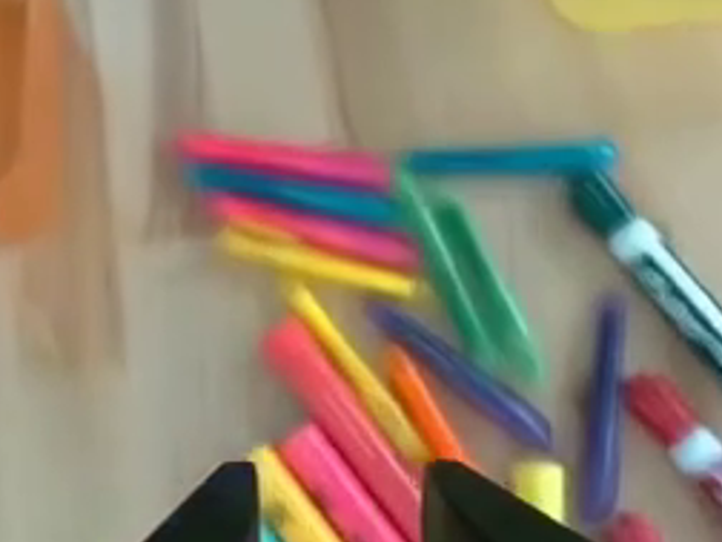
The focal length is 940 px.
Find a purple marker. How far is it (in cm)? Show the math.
Pixel: (482, 388)
Edge pixels: (370, 302), (551, 443)
Apparent span = √((551 − 370)² + (443 − 302)²) = 229 px
Physical span ≈ 8.6 cm
Depth = focal length × physical span ÷ apparent span = 940 × 8.6 ÷ 229 = 35.3 cm
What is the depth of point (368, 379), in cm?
35.1
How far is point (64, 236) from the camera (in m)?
0.374
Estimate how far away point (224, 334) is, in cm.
36.4
